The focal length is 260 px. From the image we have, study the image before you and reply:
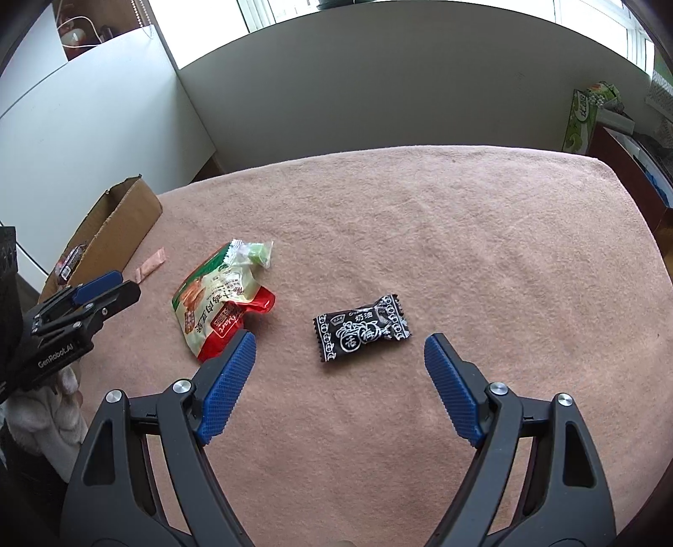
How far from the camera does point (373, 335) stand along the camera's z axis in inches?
5.14

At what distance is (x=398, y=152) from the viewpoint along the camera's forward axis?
0.768ft

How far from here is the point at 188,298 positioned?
0.588ft

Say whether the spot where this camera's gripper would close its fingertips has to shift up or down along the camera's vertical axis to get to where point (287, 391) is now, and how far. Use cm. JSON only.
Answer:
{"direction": "down", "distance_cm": 3.3}

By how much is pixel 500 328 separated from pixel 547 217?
0.11m

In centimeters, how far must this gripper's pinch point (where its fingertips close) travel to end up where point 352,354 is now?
1.5

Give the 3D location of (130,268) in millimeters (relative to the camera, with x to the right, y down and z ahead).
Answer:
(-253, 4, 240)

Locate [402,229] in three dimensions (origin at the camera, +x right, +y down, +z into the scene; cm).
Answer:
(4.6, -2.5, 17.8)

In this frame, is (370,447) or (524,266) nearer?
(370,447)

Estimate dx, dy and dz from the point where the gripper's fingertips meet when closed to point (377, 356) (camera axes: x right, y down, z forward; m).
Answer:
(0.020, 0.012, 0.003)

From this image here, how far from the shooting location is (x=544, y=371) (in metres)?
0.10

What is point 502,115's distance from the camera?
49.6 cm

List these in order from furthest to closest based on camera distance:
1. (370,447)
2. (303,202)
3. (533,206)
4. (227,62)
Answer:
(227,62)
(303,202)
(533,206)
(370,447)

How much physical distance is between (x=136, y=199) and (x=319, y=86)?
0.51 m

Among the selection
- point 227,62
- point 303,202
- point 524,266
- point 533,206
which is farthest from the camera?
point 227,62

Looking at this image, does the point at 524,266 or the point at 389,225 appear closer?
the point at 524,266

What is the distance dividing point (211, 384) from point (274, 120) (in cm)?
71.9

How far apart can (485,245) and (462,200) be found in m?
0.05

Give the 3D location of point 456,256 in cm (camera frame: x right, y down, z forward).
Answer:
(7.7, -0.6, 15.5)

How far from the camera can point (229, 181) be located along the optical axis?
28.0 cm

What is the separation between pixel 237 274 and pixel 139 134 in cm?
57.3

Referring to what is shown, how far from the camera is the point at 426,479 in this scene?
85mm

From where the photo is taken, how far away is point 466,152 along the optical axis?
0.705ft

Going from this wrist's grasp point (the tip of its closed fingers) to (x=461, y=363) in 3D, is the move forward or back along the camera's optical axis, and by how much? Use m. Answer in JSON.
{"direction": "back", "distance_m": 0.044}

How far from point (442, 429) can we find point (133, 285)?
223 millimetres

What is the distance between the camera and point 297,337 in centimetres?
15.0

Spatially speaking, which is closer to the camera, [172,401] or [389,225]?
[172,401]
